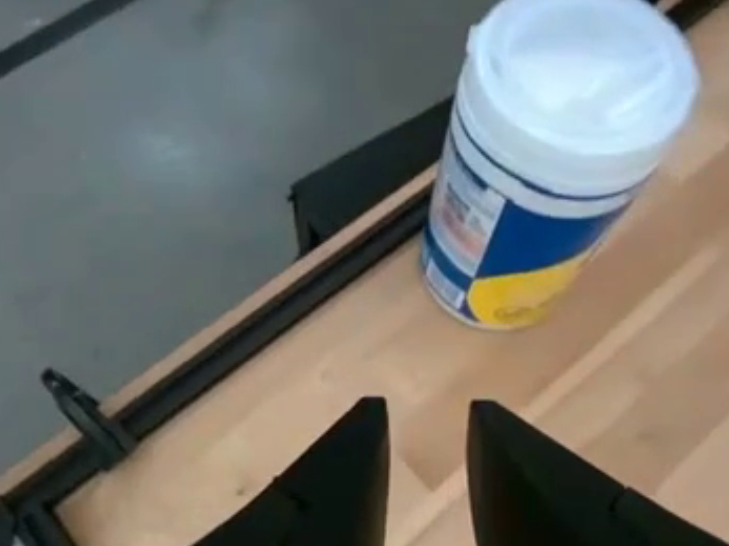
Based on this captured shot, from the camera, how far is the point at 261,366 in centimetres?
46.3

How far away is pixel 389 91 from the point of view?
5.537ft

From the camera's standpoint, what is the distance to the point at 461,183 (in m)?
0.365

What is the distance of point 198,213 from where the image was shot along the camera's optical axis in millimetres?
1520

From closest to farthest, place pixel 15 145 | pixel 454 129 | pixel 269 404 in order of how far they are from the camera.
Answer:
pixel 454 129 → pixel 269 404 → pixel 15 145

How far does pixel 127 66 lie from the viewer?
1.693 m

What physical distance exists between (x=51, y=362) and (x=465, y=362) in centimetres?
113.8

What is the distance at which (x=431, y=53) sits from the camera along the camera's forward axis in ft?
5.726

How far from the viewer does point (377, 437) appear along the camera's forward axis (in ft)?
0.289

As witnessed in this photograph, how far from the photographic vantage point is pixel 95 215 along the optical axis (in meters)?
1.507

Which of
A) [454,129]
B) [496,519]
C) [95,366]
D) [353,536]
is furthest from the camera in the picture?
[95,366]

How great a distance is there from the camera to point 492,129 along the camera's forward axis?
31.3 centimetres

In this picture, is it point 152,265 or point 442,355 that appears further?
point 152,265

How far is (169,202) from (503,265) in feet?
4.122

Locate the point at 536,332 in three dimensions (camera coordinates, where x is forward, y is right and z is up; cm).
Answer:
(48.3, 12.2, -4.3)

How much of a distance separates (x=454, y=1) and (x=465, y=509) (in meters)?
1.654

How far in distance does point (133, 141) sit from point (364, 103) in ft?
1.814

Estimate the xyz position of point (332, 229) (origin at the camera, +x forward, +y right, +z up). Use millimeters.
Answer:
(919, -43, 57)

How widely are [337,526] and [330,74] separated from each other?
1.720 meters

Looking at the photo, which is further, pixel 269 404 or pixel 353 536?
pixel 269 404

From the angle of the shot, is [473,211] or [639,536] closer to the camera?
[639,536]

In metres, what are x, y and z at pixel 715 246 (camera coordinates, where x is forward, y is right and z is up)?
(0.519, 0.267, 0.020)

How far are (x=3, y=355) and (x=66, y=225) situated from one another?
312mm
